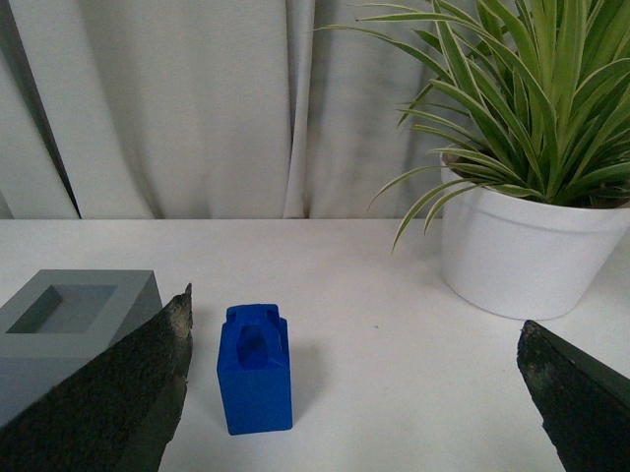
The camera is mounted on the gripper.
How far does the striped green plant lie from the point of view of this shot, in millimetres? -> 345
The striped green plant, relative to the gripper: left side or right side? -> right
